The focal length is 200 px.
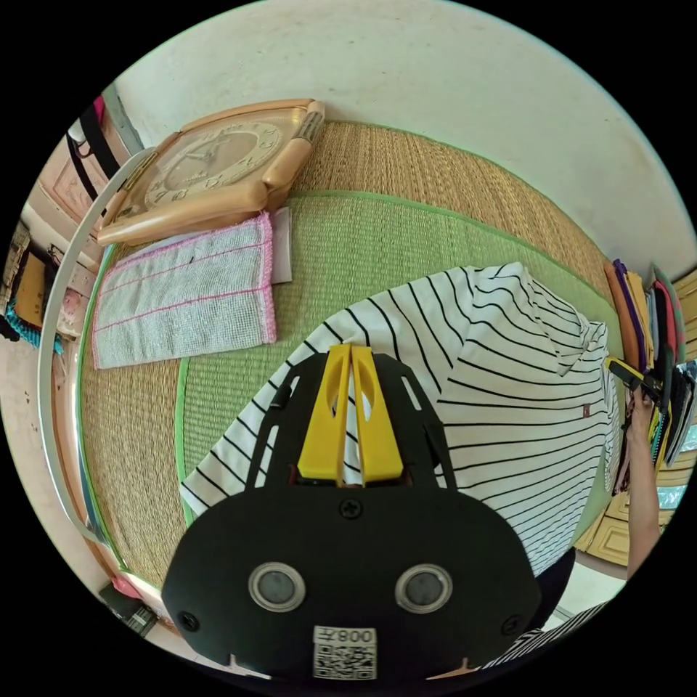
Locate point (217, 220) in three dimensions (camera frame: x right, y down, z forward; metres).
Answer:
(-0.203, -0.206, 0.233)

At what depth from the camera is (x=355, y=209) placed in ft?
0.963

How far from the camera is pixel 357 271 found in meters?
0.280

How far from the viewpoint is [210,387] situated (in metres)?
0.239

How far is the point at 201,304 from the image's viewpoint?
23.2cm

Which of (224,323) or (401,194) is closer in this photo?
(224,323)

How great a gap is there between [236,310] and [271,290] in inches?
2.09

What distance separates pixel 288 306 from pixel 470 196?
1.568ft

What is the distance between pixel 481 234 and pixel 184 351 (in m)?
0.563

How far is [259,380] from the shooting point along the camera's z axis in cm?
24.8

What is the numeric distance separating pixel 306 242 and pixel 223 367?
21.7 centimetres

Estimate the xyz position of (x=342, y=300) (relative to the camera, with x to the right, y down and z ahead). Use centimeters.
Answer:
(-1.0, -7.3, 27.2)

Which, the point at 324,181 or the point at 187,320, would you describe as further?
the point at 324,181

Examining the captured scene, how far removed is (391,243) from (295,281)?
0.161 meters

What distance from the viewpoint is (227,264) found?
243 mm

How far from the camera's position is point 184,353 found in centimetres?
23.5

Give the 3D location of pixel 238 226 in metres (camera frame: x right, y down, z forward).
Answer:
(-0.173, -0.200, 0.252)

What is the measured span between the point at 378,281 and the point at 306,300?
106 mm

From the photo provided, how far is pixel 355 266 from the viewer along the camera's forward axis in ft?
0.921

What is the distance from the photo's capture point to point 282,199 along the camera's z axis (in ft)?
0.859

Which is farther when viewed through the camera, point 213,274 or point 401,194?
point 401,194
